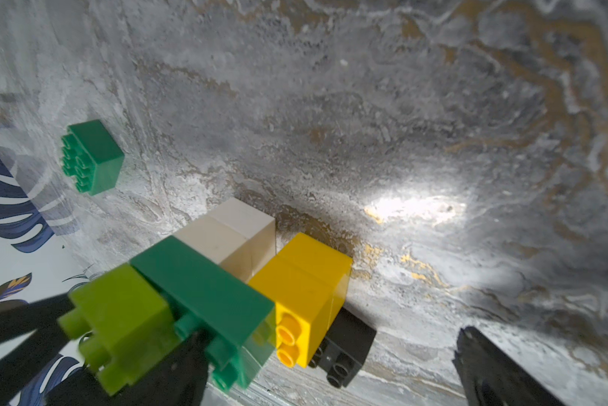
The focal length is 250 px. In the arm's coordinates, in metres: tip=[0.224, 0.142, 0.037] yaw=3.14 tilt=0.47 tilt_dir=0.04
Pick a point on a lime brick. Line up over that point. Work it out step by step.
Lime brick: at (120, 322)
Spot straight below the gripper: (372, 278)
Error right in the image ≈ -0.070 m
Error up in the image ≈ 0.011 m, after correcting for the viewing angle (in raw pixels, the point is below the landing spot)
Image right, in the arm's axes = (cos(yaw), sin(yaw)) = (cos(3.14), sin(3.14)) = (-1.000, 0.002)
Image up, in the arm's axes = (-sin(yaw), cos(yaw)) = (-0.002, -1.000)
Move = error right · image right + error up · image up = -0.070 · (-1.000, 0.002) + 0.011 · (-0.002, -1.000) = (0.070, -0.011) m
Target = tip + move = (0.224, 0.142) + (0.070, -0.011) = (0.294, 0.131) m
Length of the move = √(0.070² + (-0.011)²) = 0.071 m
Lined up before the move (within 0.02 m)? 0.071 ≥ 0.02, so no
